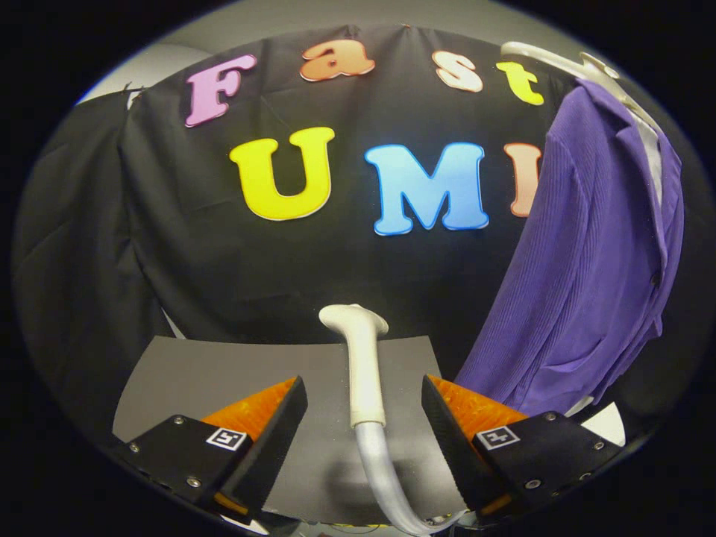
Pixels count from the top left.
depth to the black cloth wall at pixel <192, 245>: 65.8 cm.
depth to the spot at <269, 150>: 61.0 cm.
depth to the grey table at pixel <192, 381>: 28.0 cm.
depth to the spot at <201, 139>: 53.3 cm.
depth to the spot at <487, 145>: 62.2 cm.
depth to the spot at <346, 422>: 22.5 cm.
